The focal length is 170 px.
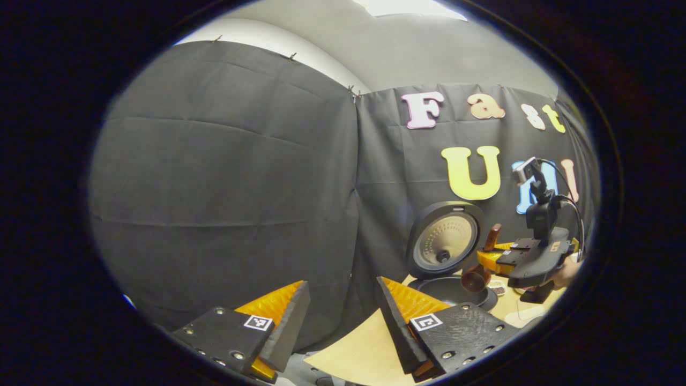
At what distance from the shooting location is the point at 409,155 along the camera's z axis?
990 mm

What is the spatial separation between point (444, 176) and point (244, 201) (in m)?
1.015

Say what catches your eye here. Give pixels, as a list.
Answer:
- wooden spoon (476, 277)
- small dish (497, 289)
- light wooden table (365, 349)
- dark inner pot (453, 292)

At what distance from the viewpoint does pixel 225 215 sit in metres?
0.531

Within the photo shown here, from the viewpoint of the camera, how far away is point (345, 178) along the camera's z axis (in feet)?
3.507

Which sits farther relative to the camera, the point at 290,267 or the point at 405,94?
the point at 405,94

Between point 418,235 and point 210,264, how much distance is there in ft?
2.412

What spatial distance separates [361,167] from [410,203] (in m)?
0.426

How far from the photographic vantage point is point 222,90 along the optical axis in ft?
1.545

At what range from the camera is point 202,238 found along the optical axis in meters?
0.444

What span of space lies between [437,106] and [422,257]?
3.637 feet

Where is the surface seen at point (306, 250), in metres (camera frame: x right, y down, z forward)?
(-0.181, 0.316, 0.804)

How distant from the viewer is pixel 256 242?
0.618 m

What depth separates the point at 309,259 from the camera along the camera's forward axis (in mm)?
808

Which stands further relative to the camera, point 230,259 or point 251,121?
point 251,121

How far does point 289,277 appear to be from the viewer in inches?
27.71

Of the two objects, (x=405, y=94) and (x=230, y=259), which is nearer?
(x=230, y=259)

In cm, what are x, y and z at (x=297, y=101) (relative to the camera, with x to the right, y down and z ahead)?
(-26.2, -60.9, 82.0)
